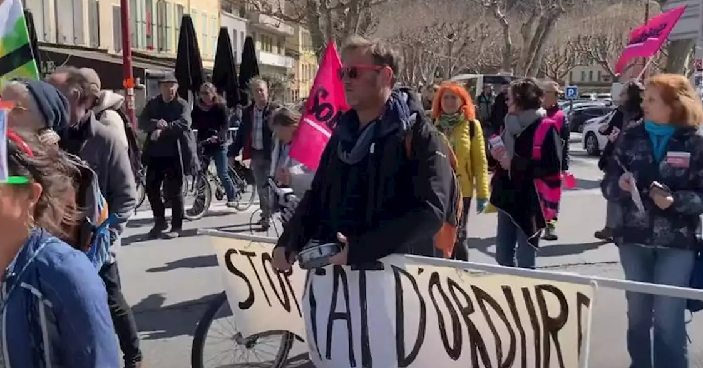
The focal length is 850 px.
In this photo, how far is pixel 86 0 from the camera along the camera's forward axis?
93.6 feet

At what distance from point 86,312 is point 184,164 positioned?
750 cm

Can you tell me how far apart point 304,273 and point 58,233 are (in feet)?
5.96

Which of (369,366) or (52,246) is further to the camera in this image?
(369,366)

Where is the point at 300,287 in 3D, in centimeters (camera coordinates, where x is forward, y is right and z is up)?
(394, -24, -48)

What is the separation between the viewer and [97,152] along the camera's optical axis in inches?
165

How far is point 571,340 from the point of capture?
3.09 metres

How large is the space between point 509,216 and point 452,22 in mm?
33346

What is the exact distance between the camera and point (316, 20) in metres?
24.6

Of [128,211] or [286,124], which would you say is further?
[286,124]

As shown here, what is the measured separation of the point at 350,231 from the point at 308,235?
25 centimetres

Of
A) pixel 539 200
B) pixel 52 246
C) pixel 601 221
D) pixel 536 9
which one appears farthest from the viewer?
pixel 536 9

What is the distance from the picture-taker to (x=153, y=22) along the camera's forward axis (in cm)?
3451

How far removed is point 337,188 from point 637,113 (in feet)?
16.7

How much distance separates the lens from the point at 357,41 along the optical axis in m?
3.40

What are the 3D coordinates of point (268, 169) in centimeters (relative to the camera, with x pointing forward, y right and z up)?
(961, -94, 17)

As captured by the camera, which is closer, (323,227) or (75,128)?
(323,227)

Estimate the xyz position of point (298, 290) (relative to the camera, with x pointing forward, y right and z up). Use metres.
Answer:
(3.96, -0.25, -0.50)

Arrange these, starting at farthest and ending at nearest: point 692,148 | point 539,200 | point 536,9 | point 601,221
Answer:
point 536,9, point 601,221, point 539,200, point 692,148

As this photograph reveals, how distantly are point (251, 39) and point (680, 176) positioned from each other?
17019 millimetres

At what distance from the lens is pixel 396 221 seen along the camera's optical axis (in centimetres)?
315

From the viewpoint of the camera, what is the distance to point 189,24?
1764 cm

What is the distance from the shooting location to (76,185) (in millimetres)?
2881
